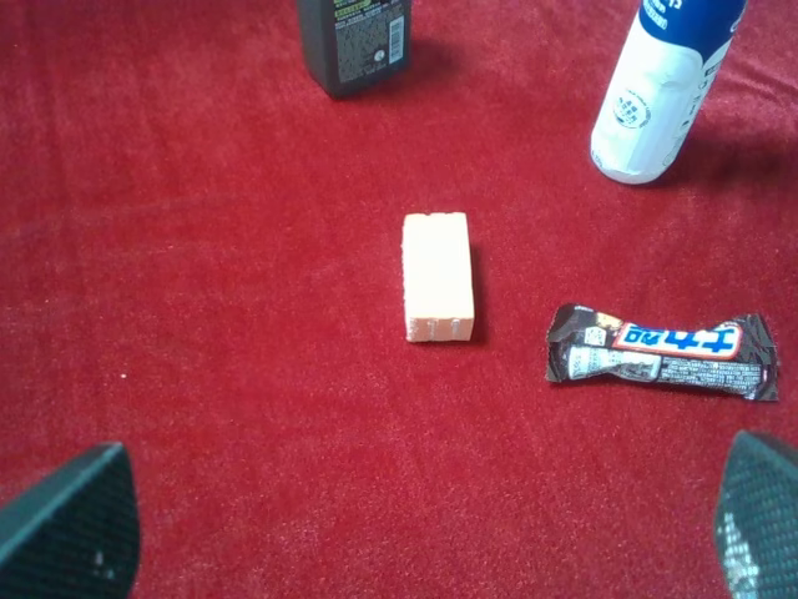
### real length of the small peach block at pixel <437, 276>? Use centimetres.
7.0

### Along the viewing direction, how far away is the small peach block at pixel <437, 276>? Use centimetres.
39.1

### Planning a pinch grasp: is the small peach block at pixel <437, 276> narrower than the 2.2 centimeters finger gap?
Nope

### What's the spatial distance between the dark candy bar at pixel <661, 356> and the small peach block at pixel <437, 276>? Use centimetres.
11.7

